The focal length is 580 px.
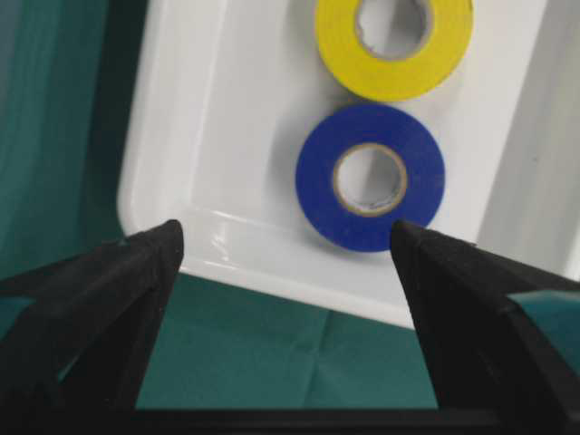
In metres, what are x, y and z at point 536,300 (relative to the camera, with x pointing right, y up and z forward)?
(0.044, -0.015, 0.099)

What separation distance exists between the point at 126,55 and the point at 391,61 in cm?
13.6

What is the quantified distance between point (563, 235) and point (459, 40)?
0.104m

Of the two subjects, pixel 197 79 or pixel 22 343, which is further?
pixel 197 79

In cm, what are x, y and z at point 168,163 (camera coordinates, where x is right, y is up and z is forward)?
(-5.9, 2.6, 29.7)

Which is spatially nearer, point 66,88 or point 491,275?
point 491,275

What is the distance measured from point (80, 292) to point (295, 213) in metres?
0.210

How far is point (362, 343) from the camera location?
1.047ft

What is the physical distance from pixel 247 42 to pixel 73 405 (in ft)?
0.715

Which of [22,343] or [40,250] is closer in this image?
[22,343]

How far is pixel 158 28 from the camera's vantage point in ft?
0.837

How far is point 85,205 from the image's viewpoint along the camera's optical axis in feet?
1.045

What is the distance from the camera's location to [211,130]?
0.306 metres

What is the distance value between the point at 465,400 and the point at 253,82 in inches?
8.46

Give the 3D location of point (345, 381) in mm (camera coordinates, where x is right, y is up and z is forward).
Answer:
(36, -95, 324)

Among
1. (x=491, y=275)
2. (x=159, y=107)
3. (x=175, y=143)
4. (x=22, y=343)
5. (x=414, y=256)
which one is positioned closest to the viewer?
(x=22, y=343)

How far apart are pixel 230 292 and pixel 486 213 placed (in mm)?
144

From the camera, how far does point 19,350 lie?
0.297ft

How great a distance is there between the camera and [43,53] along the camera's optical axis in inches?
11.95

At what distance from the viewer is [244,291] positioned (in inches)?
12.57

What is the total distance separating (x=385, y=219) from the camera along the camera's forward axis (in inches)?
11.40

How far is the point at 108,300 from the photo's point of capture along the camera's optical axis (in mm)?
115

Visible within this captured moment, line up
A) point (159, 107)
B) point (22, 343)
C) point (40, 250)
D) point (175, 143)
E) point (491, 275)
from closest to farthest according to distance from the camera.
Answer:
point (22, 343) → point (491, 275) → point (159, 107) → point (175, 143) → point (40, 250)
